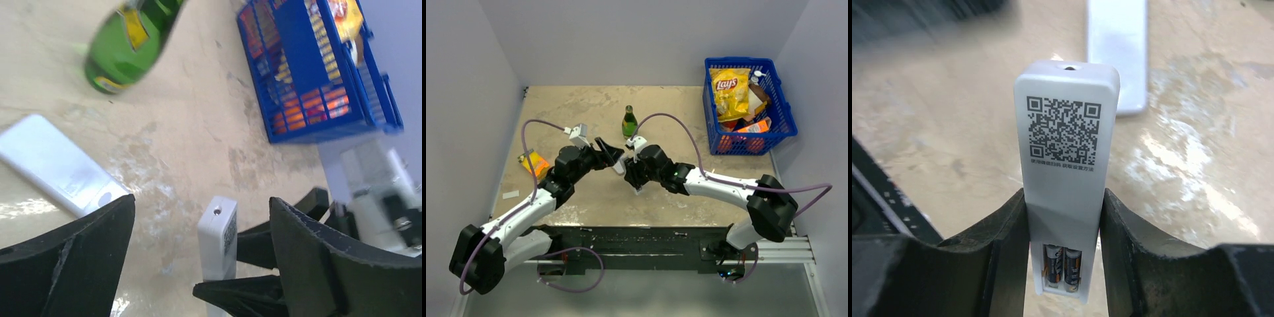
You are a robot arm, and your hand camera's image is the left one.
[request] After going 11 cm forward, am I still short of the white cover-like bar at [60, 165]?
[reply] no
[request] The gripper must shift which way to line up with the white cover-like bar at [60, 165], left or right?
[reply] left
